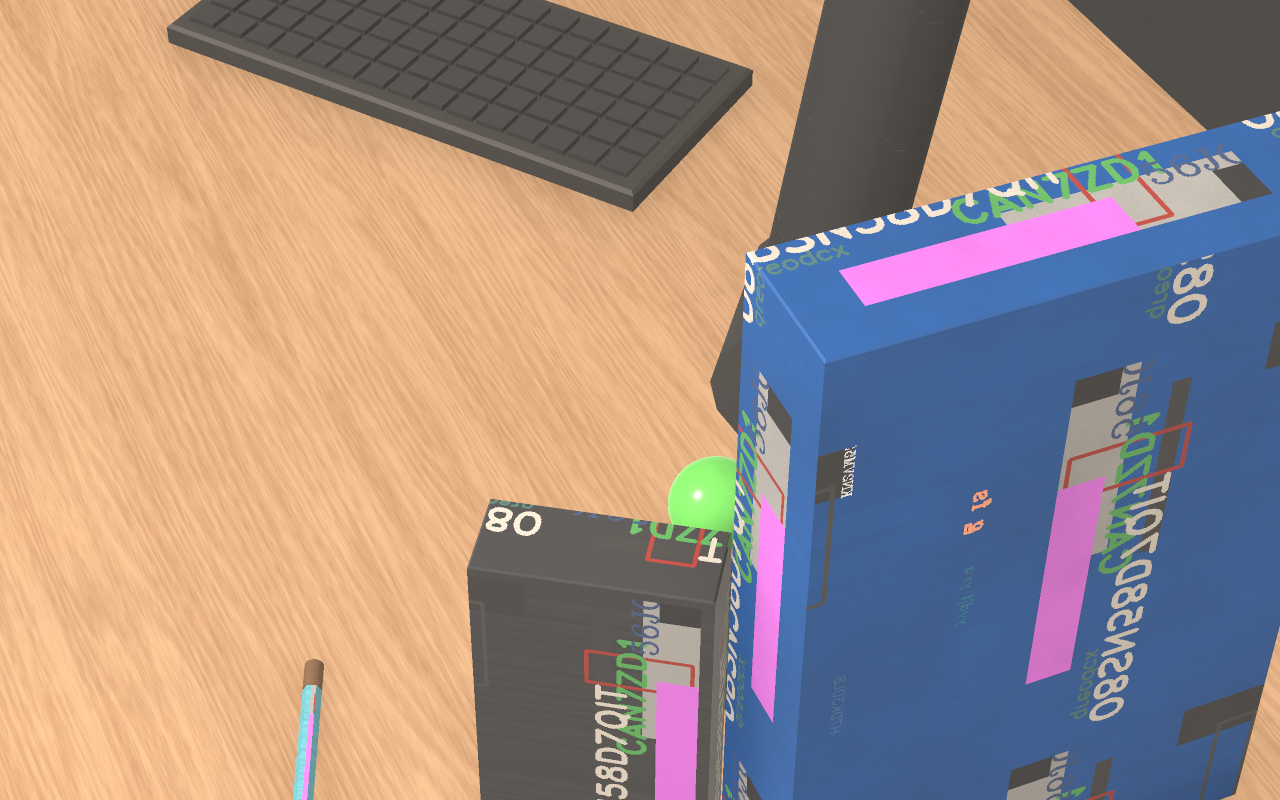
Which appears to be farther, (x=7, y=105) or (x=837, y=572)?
(x=7, y=105)

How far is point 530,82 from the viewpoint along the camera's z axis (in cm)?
134.9

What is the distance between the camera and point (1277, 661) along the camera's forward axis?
1.068 m

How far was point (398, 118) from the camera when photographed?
4.398 feet

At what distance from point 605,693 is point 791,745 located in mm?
69

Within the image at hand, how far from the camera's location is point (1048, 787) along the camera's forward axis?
0.954 m

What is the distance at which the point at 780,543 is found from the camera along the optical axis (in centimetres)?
83.1

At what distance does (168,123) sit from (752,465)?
2.012 ft

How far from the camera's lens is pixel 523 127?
131.9 cm

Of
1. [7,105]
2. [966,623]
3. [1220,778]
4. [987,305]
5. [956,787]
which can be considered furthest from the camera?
[7,105]

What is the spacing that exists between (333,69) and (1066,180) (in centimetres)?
63.1

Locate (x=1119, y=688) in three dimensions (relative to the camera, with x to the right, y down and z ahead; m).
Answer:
(0.178, 0.107, 0.930)

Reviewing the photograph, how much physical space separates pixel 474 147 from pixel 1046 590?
21.46 inches

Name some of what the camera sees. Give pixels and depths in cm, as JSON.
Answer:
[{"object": "keyboard", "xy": [489, 80], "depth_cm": 135.0}]

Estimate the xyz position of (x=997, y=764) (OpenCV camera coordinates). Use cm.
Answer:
(13.3, 13.5, 93.0)

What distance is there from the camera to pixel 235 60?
4.530 feet

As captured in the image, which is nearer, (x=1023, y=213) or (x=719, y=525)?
(x=1023, y=213)

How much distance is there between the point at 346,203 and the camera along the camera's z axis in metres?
1.298
